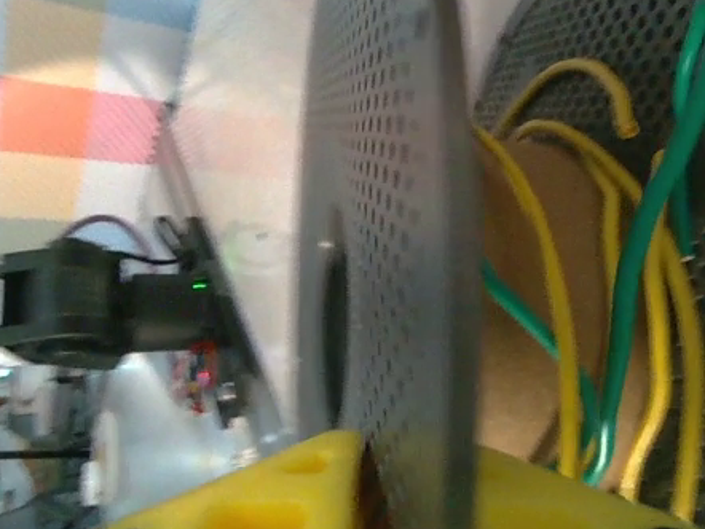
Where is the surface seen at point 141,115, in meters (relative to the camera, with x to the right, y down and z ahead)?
(-0.246, -0.175, 0.736)

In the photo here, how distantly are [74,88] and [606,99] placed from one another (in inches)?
25.36

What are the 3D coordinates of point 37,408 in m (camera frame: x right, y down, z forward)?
(-0.644, 0.295, 1.333)

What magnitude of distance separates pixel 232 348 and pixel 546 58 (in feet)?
1.10

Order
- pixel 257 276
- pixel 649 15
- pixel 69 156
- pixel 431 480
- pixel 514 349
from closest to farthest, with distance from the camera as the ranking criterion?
pixel 431 480 → pixel 514 349 → pixel 649 15 → pixel 257 276 → pixel 69 156

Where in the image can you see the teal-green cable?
(688,117)

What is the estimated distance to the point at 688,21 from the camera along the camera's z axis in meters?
0.17

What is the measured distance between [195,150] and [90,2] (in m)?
0.20

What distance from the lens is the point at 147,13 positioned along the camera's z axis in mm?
669

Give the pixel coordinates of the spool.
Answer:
(380, 164)

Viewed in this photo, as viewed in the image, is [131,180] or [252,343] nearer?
[252,343]

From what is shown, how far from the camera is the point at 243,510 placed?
0.07 m

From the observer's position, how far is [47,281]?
43.8 cm

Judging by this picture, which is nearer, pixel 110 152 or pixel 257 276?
pixel 257 276

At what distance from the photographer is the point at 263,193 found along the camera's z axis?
446 millimetres

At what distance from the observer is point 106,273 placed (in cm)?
46.1

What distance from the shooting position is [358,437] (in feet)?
0.30

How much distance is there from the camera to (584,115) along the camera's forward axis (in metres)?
0.20

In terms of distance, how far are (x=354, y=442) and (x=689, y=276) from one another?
12.0cm
